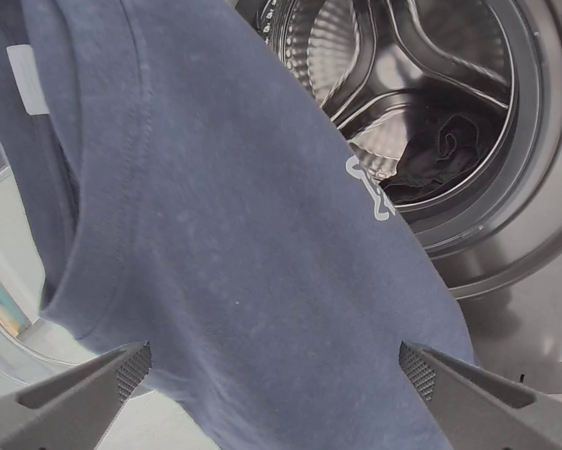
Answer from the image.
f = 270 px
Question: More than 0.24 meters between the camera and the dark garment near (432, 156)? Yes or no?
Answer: yes

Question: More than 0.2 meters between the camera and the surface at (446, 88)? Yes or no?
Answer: yes

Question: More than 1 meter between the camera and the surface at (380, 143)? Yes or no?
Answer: no

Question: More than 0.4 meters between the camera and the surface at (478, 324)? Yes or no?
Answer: no

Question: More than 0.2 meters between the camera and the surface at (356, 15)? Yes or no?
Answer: yes

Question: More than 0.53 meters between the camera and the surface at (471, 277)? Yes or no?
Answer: no

